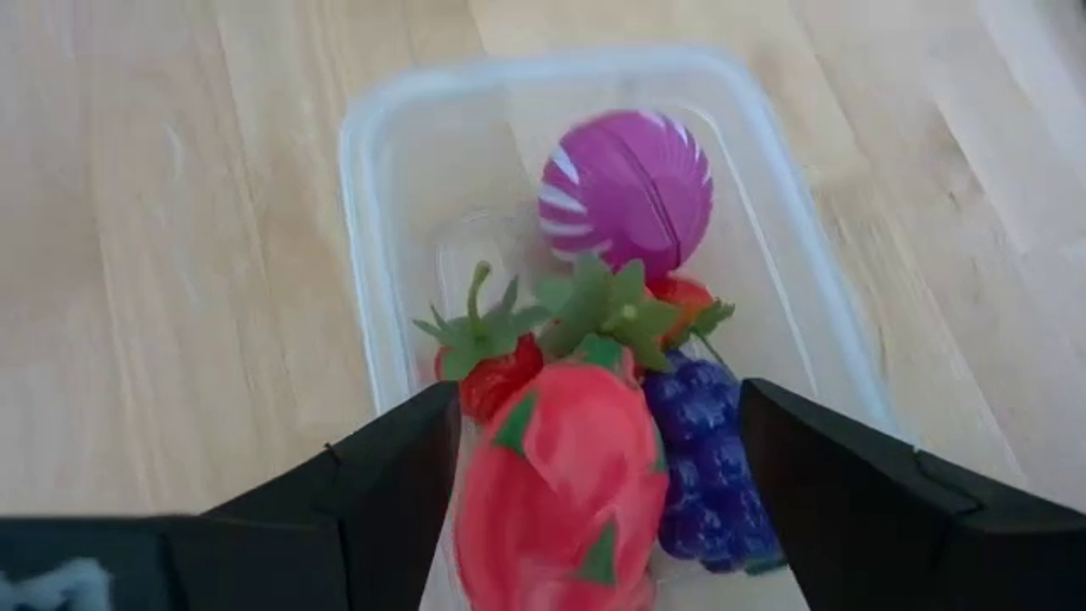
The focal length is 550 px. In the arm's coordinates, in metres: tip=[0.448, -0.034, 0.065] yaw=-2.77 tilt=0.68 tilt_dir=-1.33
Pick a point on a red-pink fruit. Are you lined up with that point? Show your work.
Red-pink fruit: pixel (560, 484)
Going straight down, the gripper lands at: (586, 410)
Offset right in the image ≈ -0.006 m
Offset up in the image ≈ -0.015 m
Image right, in the arm's axes = (cos(yaw), sin(yaw)) = (cos(-2.77), sin(-2.77)) = (-0.932, -0.363)
Image up, in the arm's axes = (-sin(yaw), cos(yaw)) = (0.363, -0.932)
Move = offset right * image right + offset up * image up = -0.006 * (-0.932, -0.363) + (-0.015) * (0.363, -0.932) = (0.000, 0.016) m
New position = tip + move = (0.448, -0.034) + (0.000, 0.016) = (0.448, -0.018) m
Distance to move = sqrt(0.000^2 + 0.016^2) = 0.016 m
Lined up (within 0.02 m)? 0.016 < 0.02, so yes
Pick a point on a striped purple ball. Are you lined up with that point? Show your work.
Striped purple ball: pixel (626, 187)
Going straight down, the gripper lands at: (586, 410)
Offset right in the image ≈ 0.015 m
Offset up in the image ≈ 0.063 m
Image right, in the arm's axes = (cos(yaw), sin(yaw)) = (cos(-2.77), sin(-2.77)) = (-0.932, -0.363)
Image up, in the arm's axes = (-sin(yaw), cos(yaw)) = (0.363, -0.932)
Move = offset right * image right + offset up * image up = 0.015 * (-0.932, -0.363) + 0.063 * (0.363, -0.932) = (0.009, -0.064) m
New position = tip + move = (0.448, -0.034) + (0.009, -0.064) = (0.457, -0.098) m
Distance to move = sqrt(0.009^2 + (-0.064)^2) = 0.065 m
Lined up (within 0.02 m)? 0.065 >= 0.02, so no
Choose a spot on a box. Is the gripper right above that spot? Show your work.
Box: pixel (377, 162)
Going straight down, the gripper lands at: (586, 410)
Offset right in the image ≈ -0.062 m
Offset up in the image ≈ 0.094 m
Image right, in the arm's axes = (cos(yaw), sin(yaw)) = (cos(-2.77), sin(-2.77)) = (-0.932, -0.363)
Image up, in the arm's axes = (-sin(yaw), cos(yaw)) = (0.363, -0.932)
Move = offset right * image right + offset up * image up = -0.062 * (-0.932, -0.363) + 0.094 * (0.363, -0.932) = (0.092, -0.065) m
New position = tip + move = (0.448, -0.034) + (0.092, -0.065) = (0.540, -0.099) m
Distance to move = sqrt(0.092^2 + (-0.065)^2) = 0.113 m
Lined up (within 0.02 m)? 0.113 >= 0.02, so no
